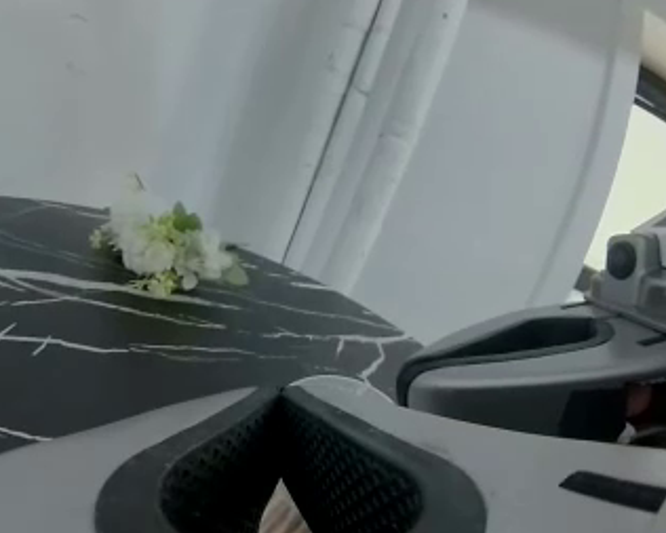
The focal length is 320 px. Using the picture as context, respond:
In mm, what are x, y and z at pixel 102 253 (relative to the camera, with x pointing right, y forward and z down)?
(-257, 299, -10)

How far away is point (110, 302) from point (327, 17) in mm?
938

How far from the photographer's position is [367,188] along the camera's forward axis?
0.690 meters

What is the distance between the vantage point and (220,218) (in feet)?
3.040

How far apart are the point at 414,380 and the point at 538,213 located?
93.2cm

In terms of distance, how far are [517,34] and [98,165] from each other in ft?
3.645

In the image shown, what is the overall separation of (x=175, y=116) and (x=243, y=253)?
382mm

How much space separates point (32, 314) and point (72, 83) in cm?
39.3

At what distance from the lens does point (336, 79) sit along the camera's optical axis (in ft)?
2.107

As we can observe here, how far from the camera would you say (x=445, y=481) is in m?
0.057

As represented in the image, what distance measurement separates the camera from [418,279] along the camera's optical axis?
0.922 metres

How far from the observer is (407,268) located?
36.08 inches

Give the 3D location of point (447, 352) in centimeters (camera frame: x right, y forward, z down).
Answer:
(4.8, 13.2, 3.6)

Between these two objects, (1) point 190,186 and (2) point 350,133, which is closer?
(2) point 350,133

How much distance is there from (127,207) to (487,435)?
34.0 centimetres

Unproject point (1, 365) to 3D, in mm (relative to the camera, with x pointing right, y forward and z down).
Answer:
(-196, 127, 68)

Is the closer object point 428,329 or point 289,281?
point 289,281

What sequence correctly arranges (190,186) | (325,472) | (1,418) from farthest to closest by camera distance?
(190,186)
(1,418)
(325,472)

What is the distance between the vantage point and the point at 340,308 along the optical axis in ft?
1.479

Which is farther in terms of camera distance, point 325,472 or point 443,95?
point 443,95

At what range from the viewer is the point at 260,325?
12.68 inches

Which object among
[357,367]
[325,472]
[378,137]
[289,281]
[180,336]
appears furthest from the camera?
[378,137]

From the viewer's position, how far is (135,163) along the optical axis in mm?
540
